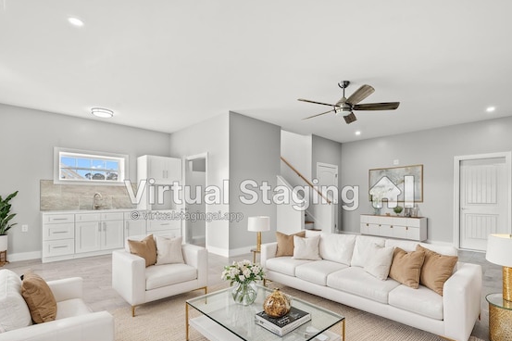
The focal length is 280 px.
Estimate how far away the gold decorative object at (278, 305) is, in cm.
210.5
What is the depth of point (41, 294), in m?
1.773
